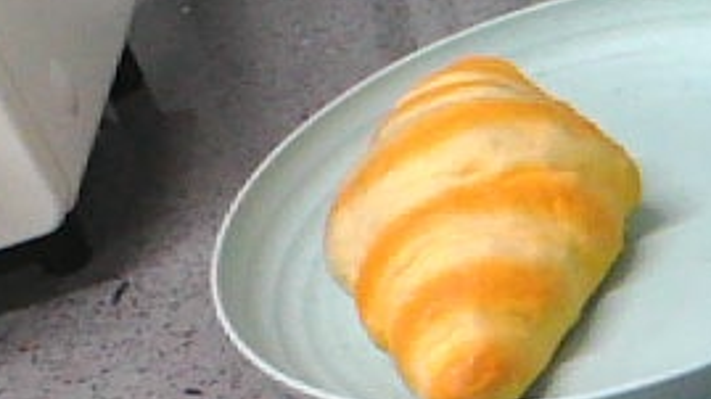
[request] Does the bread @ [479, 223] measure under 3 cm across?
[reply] No
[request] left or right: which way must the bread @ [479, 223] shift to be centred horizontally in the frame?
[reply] Left
